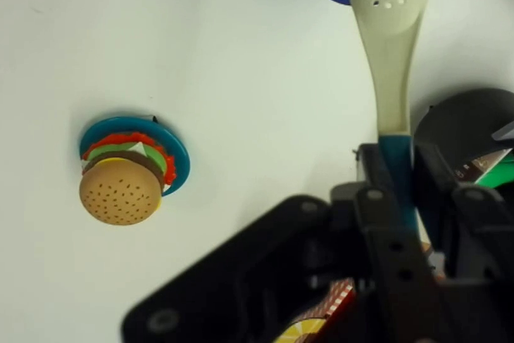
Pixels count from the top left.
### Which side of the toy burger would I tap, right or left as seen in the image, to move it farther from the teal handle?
right

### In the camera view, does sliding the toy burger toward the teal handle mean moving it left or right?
right

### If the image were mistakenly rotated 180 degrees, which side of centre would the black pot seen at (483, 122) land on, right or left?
left

